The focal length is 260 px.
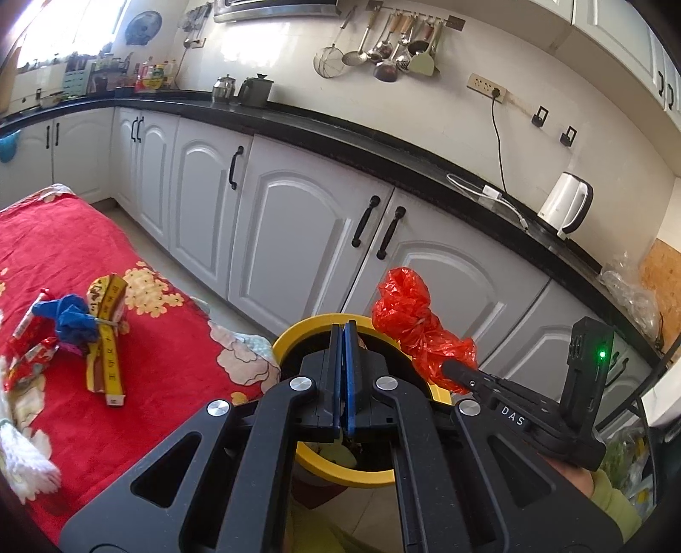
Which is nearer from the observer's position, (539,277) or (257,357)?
(257,357)

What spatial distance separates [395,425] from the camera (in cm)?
6.6

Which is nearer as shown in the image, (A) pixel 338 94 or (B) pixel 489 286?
(B) pixel 489 286

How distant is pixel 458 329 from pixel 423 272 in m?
0.167

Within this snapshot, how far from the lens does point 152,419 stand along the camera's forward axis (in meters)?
0.149

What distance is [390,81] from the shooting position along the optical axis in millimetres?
862

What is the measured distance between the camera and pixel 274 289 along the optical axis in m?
0.769

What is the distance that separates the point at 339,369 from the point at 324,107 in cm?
121.5

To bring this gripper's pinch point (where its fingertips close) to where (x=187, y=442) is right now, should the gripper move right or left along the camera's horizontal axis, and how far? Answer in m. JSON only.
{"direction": "left", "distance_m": 0.042}

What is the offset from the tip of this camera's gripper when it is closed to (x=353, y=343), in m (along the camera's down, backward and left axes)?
(-0.004, 0.023, -0.006)

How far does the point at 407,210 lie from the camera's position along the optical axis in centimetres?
51.5

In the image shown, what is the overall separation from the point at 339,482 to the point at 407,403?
230 mm

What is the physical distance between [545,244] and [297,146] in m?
0.584

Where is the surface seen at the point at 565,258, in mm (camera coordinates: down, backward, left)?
(-27, -412, -490)

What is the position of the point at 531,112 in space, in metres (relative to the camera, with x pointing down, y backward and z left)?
(-0.613, -0.669, -0.744)

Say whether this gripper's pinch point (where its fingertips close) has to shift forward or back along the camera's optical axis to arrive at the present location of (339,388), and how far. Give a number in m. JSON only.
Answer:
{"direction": "back", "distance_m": 0.047}

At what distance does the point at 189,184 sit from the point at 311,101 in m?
0.678

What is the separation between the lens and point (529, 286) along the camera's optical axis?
0.452m

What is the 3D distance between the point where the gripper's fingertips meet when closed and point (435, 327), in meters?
0.153

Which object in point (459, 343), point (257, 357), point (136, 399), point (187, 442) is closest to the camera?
point (187, 442)

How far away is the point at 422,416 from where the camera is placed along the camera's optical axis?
0.064 m

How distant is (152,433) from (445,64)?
4.147 feet

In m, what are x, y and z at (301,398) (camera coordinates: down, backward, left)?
(0.040, -0.075, 0.012)

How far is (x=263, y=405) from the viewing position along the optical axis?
68mm

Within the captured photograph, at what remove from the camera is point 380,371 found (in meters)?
0.094

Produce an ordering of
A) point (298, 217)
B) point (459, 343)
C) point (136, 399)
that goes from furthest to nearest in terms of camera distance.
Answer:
1. point (298, 217)
2. point (459, 343)
3. point (136, 399)

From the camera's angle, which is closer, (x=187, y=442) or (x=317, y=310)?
(x=187, y=442)
